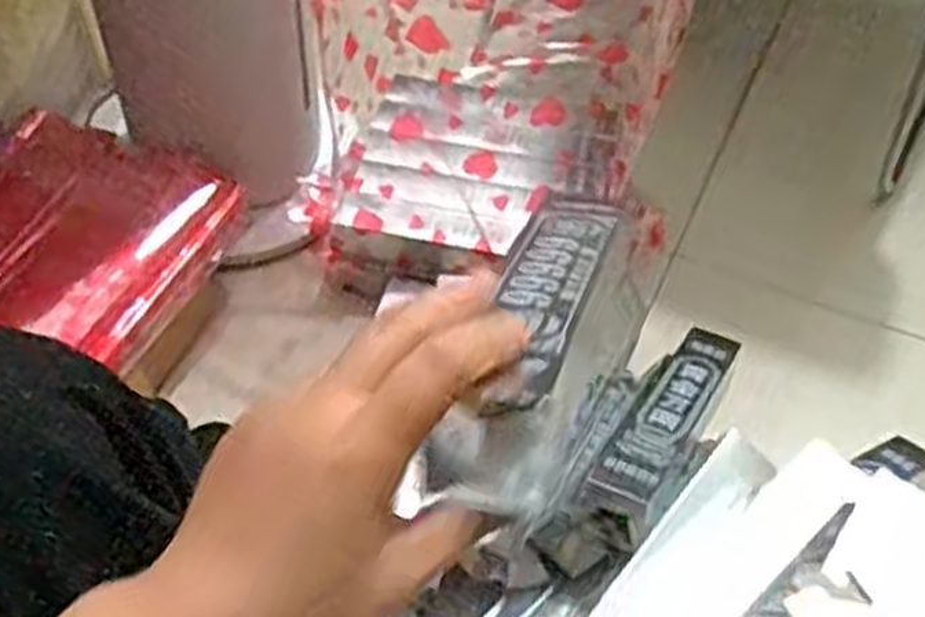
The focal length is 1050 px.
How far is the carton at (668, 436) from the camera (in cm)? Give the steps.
Edge pixels: (723, 335), (613, 513)
Actual size ~ 15.3 cm
Size in the image = sqrt((723 - 613)**2 + (513 - 335)**2) = 209 px
Distance from the camera = focal length * actual size / size in the image = 1050 * 15.3 / 209 = 76.9 cm
